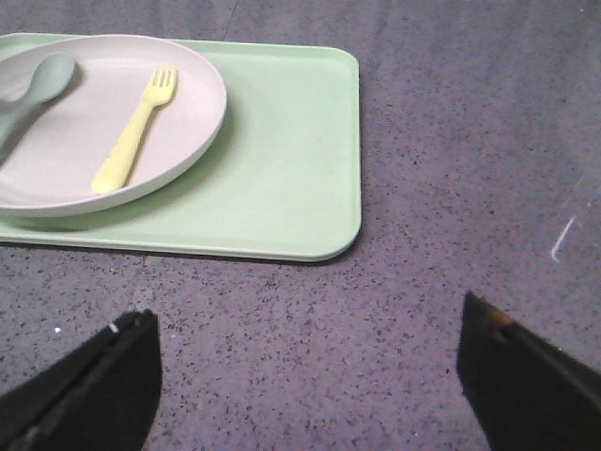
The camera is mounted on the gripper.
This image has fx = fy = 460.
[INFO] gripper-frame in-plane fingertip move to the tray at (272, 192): Left by 2 cm, then down by 3 cm.
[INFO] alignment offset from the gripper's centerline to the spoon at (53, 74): Left by 23 cm, then up by 4 cm.
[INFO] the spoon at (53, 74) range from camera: 43 cm.
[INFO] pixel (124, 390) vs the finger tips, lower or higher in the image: Lower.
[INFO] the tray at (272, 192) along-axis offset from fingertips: 23 cm.
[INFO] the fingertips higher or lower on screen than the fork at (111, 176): Lower.
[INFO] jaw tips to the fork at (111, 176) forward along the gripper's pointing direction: 23 cm.
